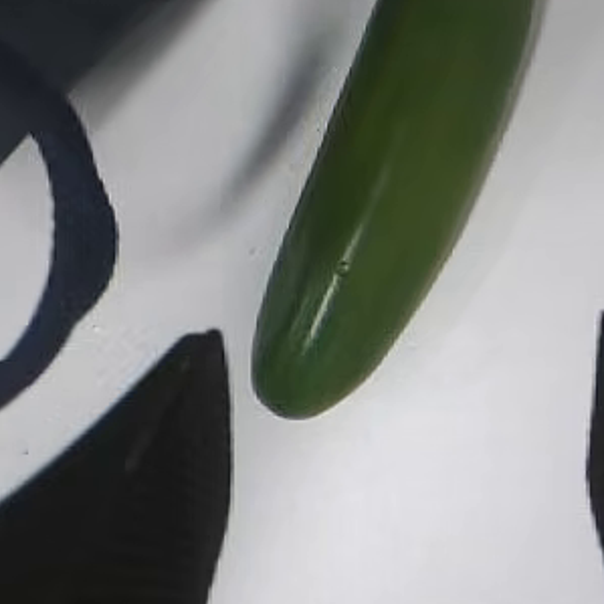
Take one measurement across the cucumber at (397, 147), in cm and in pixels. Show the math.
Real span ≈ 4.7 cm
Opposite edges: (329, 121), (482, 181)
Span in the image = √((482 - 329)² + (181 - 121)²) = 164 px
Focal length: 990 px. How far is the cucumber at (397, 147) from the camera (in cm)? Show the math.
Distance = focal length · real span / span in the image = 990 · 4.7 / 164 = 28.4 cm
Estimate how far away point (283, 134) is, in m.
0.328
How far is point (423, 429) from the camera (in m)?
0.324
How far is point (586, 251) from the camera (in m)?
0.312
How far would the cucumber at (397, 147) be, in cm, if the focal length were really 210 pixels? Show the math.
Distance = focal length · real span / span in the image = 210 · 4.7 / 164 = 6.0 cm
